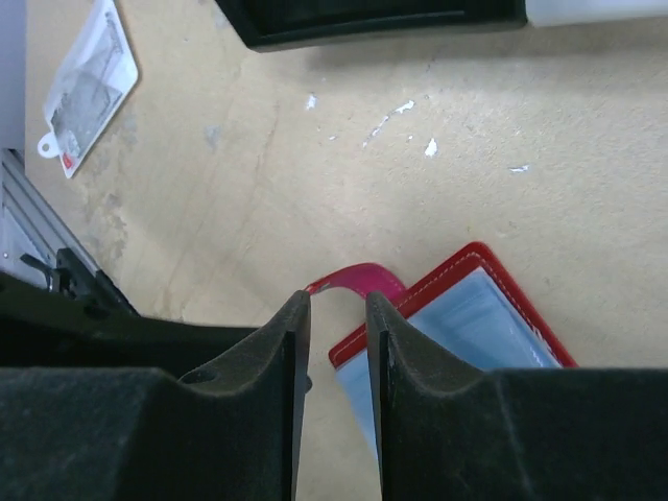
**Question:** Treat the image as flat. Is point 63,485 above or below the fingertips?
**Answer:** below

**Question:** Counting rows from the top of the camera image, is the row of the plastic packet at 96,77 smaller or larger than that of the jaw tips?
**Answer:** smaller

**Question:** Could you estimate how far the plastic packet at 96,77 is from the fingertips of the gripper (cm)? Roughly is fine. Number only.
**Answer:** 31

